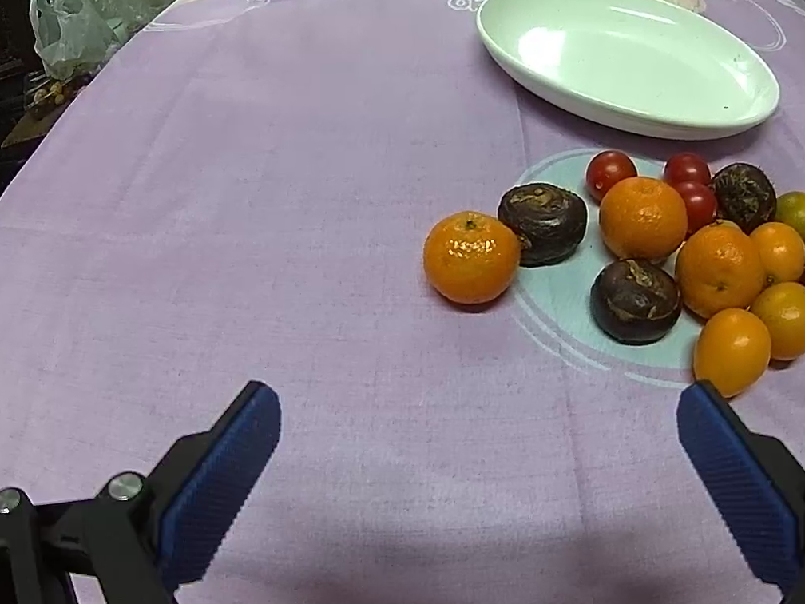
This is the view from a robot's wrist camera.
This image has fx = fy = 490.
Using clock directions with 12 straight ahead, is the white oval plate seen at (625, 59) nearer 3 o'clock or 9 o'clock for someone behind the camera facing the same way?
3 o'clock
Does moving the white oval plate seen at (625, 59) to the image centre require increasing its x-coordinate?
no
